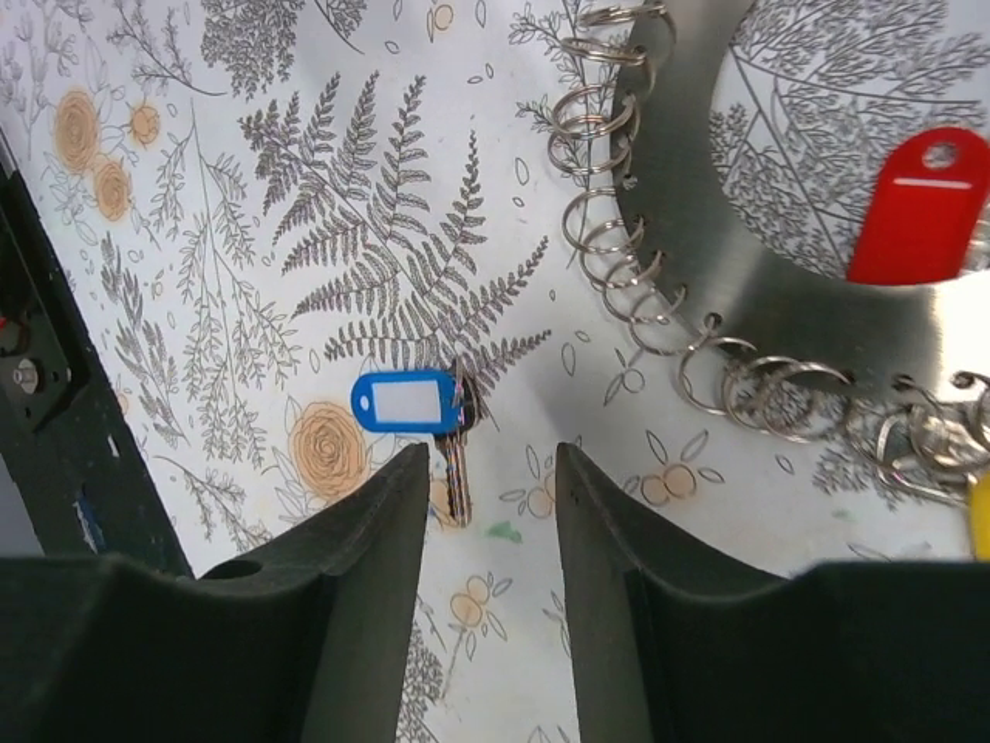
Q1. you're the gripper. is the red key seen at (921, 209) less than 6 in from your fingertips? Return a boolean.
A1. True

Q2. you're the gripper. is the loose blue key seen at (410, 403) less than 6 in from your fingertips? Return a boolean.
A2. True

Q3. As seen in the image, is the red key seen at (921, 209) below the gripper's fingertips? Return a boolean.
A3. False

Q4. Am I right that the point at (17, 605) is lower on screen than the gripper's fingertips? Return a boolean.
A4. True

